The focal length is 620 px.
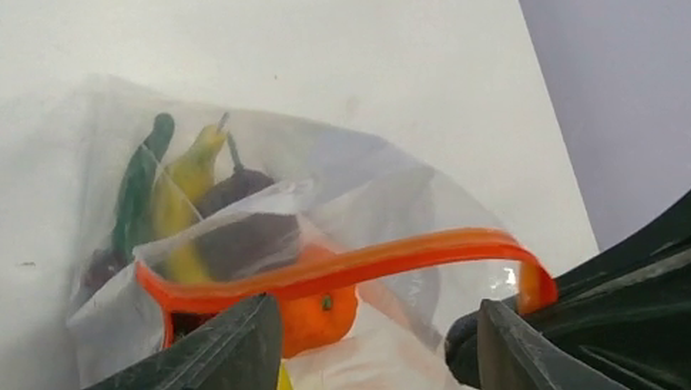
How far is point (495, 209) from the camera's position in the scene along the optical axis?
59.7cm

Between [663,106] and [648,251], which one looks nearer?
[648,251]

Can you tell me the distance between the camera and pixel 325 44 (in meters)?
0.496

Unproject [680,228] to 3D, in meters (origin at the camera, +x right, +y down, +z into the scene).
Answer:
(0.102, 0.010, 0.180)

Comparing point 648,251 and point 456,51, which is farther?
point 456,51

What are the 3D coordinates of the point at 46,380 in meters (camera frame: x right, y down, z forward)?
(-0.148, 0.092, 0.311)

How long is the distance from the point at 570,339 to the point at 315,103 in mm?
338

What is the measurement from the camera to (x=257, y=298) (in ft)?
0.451

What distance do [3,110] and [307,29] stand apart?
22.9 centimetres

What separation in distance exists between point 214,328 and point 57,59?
0.956 feet

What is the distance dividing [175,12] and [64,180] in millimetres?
137

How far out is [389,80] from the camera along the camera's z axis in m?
0.539

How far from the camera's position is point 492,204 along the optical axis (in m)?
0.598

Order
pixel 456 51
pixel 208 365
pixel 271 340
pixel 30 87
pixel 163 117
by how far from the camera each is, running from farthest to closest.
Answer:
pixel 456 51 > pixel 163 117 > pixel 30 87 > pixel 271 340 > pixel 208 365

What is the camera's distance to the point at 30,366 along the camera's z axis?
0.309 metres

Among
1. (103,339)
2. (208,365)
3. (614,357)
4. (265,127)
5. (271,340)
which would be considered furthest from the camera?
(265,127)

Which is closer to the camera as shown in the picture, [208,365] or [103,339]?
[208,365]

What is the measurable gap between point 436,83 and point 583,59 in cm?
23.7

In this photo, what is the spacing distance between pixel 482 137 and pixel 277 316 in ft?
1.628

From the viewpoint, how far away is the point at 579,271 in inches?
7.23

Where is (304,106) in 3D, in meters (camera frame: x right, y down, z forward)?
(-0.030, -0.065, 0.468)

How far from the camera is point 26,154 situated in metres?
0.334

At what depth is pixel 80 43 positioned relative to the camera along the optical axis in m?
0.368
